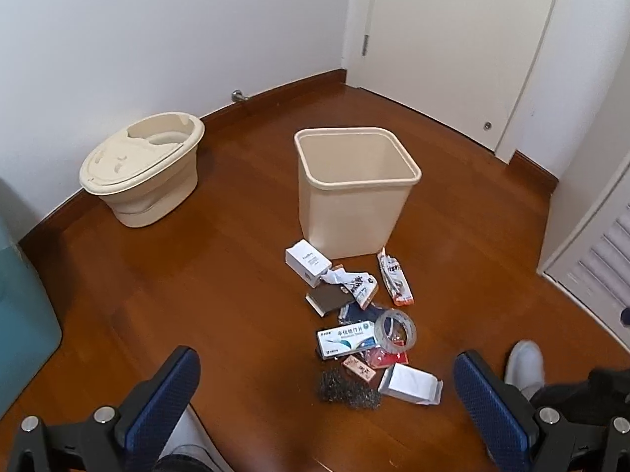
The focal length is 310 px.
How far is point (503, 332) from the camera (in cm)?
65.9
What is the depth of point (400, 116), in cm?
126.5
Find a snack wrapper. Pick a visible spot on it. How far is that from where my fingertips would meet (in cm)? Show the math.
Where the fingertips would meet: at (322, 340), depth ≈ 13.1 cm
Snack wrapper: at (395, 276), depth ≈ 71.8 cm
Forward = object depth - fingertip depth = 71.8 - 13.1 = 58.7 cm
Right of the fingertips ≈ 17.5 cm
Down from the fingertips ≈ 0.4 cm
Total distance = sqrt(forward^2 + right^2 + down^2) = sqrt(58.7^2 + 17.5^2 + 0.4^2) = 61.3 cm
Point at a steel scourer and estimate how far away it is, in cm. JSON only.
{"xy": [347, 388], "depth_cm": 54.2}
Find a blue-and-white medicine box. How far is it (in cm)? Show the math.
Pixel: (347, 337)
Edges: (318, 346), (374, 334)
Size in the image = sqrt((374 - 318)^2 + (346 - 334)^2) = 57 px
Real size ≈ 11.0 cm
Depth = focal length * real size / size in the image = 310 * 11.0 / 57 = 59.8 cm
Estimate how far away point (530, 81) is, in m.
0.846
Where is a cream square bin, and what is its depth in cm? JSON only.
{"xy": [355, 192], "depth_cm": 57.6}
